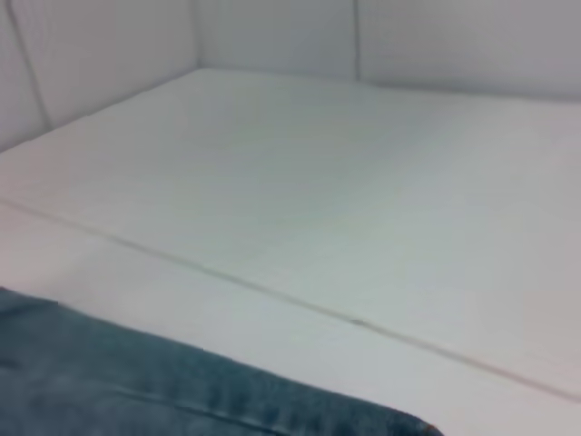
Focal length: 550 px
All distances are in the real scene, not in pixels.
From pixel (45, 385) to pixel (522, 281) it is 40.1 centimeters.
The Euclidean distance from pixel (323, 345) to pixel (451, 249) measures 17.6 centimeters.
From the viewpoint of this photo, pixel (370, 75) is 99.3 centimeters away.
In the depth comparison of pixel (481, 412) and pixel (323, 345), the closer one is pixel (481, 412).
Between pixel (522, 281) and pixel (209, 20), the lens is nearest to pixel (522, 281).
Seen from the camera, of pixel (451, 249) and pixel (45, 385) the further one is pixel (451, 249).
